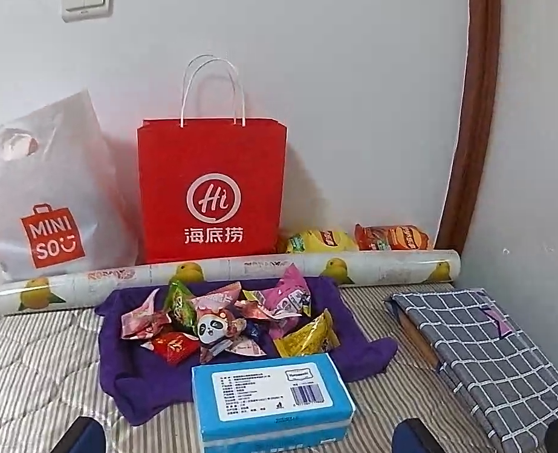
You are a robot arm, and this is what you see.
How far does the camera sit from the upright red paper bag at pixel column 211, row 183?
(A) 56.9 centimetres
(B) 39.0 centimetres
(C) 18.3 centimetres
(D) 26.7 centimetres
(A) 56.9 centimetres
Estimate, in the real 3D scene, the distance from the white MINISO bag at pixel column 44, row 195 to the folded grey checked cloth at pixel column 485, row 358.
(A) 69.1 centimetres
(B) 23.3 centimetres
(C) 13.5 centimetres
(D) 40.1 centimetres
(A) 69.1 centimetres
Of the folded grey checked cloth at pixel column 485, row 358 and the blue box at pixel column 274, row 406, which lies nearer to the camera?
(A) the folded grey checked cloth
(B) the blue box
(B) the blue box
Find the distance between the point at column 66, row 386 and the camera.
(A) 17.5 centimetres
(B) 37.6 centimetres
(B) 37.6 centimetres
